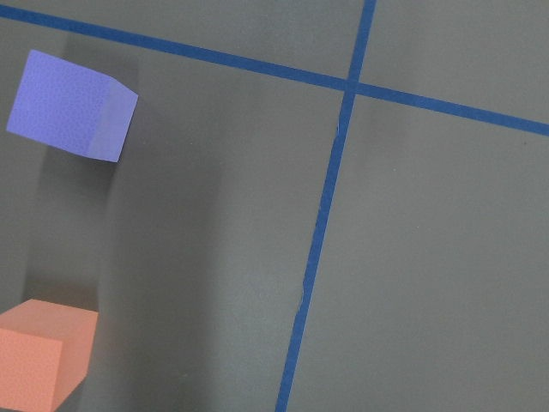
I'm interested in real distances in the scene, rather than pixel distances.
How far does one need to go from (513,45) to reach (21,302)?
0.488 meters

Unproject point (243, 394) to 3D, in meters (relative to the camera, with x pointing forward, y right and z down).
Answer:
(0.361, -0.029, 0.173)

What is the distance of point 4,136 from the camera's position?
33.9cm

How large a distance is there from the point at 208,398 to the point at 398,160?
274 millimetres

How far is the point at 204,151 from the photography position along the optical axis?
0.344m

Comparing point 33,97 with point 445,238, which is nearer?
point 33,97

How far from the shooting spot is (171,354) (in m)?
0.357

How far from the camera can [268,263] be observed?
1.158 feet

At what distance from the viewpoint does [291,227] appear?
351mm

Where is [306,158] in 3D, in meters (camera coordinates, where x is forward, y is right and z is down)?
(0.347, 0.028, -0.040)

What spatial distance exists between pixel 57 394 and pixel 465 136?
393 mm

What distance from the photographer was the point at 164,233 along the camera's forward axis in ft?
1.143

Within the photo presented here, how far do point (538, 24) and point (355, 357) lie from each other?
33.6 cm

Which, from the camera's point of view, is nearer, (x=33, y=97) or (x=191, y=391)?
(x=33, y=97)

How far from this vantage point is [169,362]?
1.171 ft

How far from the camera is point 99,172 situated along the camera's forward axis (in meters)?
0.343

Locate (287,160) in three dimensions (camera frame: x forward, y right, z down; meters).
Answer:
(0.347, 0.012, -0.038)

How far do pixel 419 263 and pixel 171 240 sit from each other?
0.223 metres

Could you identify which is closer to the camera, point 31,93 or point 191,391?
point 31,93

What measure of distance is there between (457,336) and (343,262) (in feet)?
0.417

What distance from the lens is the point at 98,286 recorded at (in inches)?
13.80
